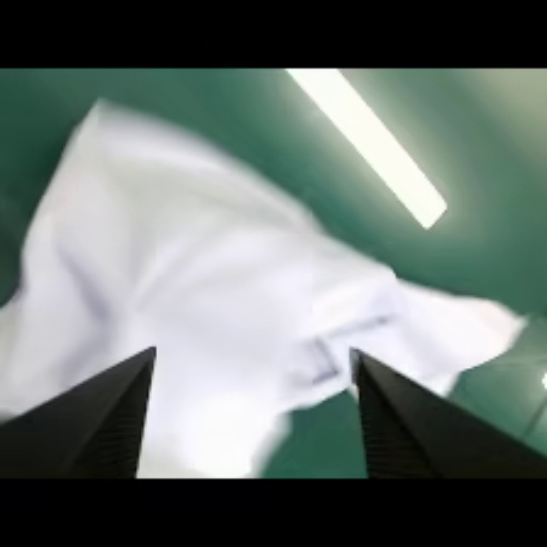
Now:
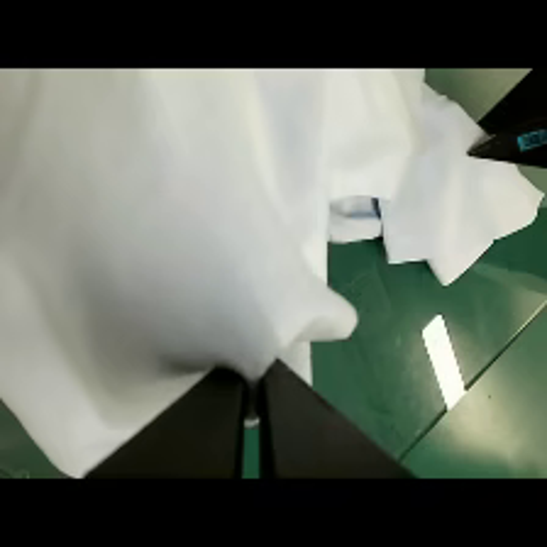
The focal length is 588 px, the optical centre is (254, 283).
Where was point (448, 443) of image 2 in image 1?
out of view
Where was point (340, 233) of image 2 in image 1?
[285, 402]
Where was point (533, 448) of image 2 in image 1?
out of view
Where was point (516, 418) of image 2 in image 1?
out of view
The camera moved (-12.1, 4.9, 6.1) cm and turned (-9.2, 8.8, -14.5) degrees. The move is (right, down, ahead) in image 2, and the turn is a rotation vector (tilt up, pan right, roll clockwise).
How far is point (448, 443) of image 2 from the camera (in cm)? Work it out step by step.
Match in image 1: out of view, so can't triangulate
Estimated depth ≈ 47.9 cm
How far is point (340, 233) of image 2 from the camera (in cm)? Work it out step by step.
Match in image 1: (285, 402)
Lens distortion: small
With the camera's turn undone = (285, 402) rotated by (9.2, -8.8, 14.5) degrees = (177, 300)
Shift in x = 177 − 340 = -163 px
Pixels from centre = 177 − 254 = -77 px
Depth = (focal length × move right − pixels from centre × move ahead) / shift = (588 × (-12.1) − (-77) × 6.1) / (-163) = (-7114.8 − (-469.7)) / (-163) = -6645.1 / (-163) = 40.8 cm
